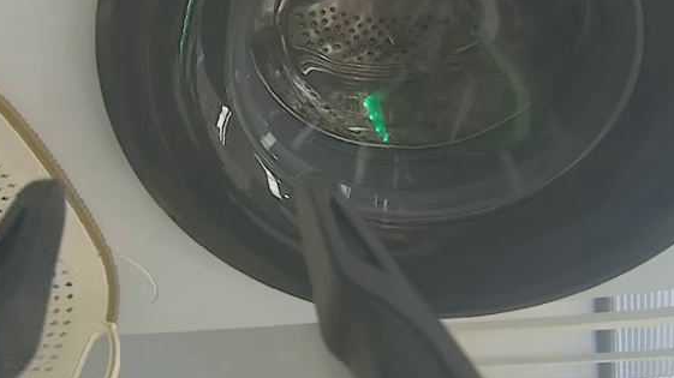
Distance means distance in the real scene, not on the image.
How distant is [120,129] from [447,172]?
0.284 meters

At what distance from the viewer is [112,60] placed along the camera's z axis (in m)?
0.418

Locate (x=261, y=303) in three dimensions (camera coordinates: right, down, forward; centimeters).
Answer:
(-8.4, 12.3, 67.1)

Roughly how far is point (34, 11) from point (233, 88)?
0.173 meters

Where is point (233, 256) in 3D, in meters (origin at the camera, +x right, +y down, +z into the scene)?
(-0.095, 0.062, 0.556)

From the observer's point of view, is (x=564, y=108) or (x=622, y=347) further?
(x=622, y=347)

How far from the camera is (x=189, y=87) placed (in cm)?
44.1

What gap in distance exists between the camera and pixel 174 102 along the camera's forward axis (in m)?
0.448

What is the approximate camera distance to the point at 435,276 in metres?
0.574

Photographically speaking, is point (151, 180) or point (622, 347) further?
point (622, 347)

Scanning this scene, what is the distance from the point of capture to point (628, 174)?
0.504 m

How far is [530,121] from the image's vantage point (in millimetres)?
528

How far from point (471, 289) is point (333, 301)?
498 millimetres

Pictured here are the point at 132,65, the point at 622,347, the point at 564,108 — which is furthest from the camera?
the point at 622,347

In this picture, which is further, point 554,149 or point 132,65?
point 554,149

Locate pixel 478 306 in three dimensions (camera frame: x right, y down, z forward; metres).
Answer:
(0.115, 0.098, 0.579)

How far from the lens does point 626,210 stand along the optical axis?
0.519 metres

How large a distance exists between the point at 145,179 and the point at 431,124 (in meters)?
0.254

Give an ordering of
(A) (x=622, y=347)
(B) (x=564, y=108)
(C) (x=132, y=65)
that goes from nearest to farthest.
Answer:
(C) (x=132, y=65), (B) (x=564, y=108), (A) (x=622, y=347)

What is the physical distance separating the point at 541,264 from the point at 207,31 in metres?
0.334

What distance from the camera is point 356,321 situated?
0.091 m

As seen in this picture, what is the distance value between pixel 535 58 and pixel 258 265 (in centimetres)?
28.9

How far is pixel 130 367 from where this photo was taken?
81.4cm
